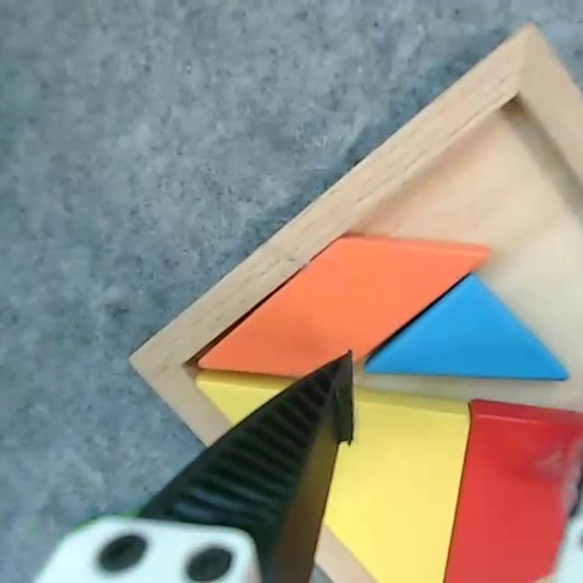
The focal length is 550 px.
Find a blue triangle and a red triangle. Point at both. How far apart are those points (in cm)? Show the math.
Blue triangle: at (468, 340), depth ≈ 12.7 cm
Red triangle: at (516, 486), depth ≈ 13.5 cm
Gap in the image plane ≈ 3.9 cm
Depth gap = 13.5 − 12.7 = 0.8 cm
Total distance = √(gap in the image plane² + depth gap²) = √(3.9² + 0.8²) = 4.0 cm
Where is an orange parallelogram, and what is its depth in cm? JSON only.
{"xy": [339, 304], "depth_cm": 12.7}
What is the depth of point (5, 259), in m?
0.143
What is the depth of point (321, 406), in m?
0.110
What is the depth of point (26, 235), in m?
0.141
